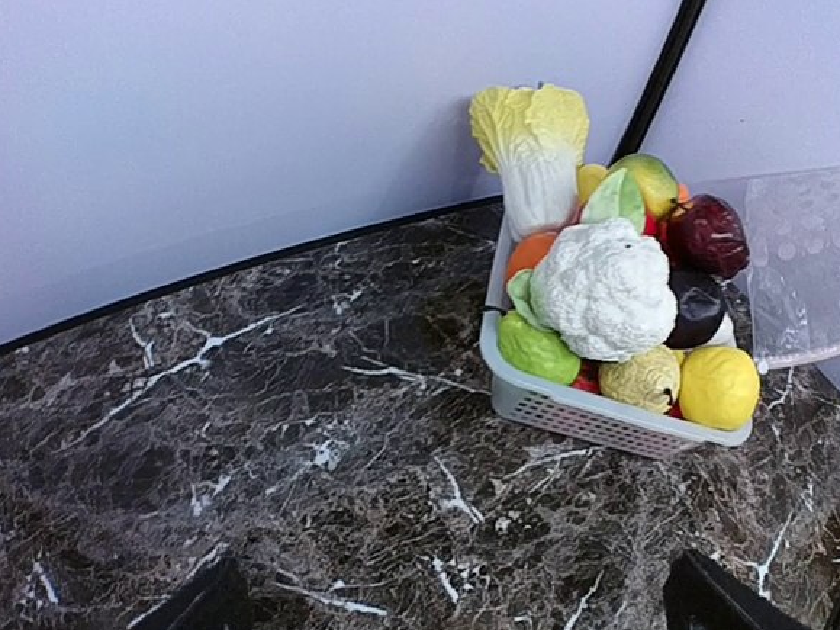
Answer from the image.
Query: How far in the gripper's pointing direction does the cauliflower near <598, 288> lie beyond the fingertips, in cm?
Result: The cauliflower near <598, 288>: 25.3 centimeters.
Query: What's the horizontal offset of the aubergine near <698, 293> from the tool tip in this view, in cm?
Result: It comes to 20.9 centimeters to the right.
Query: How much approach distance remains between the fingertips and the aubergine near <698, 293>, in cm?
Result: Looks like 30.6 centimeters.
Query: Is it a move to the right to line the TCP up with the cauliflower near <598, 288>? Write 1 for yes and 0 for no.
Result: 1
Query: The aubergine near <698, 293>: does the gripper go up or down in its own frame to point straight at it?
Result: For pointing at the aubergine near <698, 293>, the required vertical shift in the gripper frame is down.
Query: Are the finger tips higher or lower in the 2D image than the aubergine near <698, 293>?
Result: In the 2D image, the finger tips appear lower than the aubergine near <698, 293>.
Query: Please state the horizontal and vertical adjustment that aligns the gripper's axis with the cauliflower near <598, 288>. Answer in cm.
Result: Move the gripper 9.9 centimeters to the right and 2.5 centimeters down.
